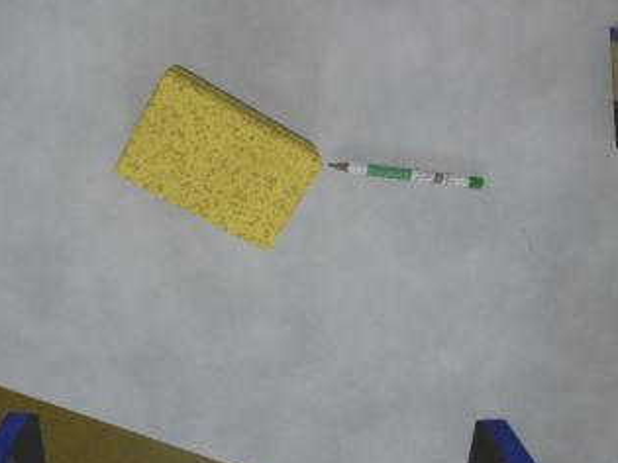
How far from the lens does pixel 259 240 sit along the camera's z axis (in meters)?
0.283

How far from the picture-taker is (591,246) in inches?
13.92

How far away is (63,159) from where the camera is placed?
0.293 metres

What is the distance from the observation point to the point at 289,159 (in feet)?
0.879

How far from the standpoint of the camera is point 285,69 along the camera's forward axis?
28.8 cm

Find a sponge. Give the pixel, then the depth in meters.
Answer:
(218, 157), 0.263 meters

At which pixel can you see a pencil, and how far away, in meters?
[409,175], 0.314 meters

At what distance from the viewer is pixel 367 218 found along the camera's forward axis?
0.329 m

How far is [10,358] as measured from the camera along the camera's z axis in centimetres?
33.9
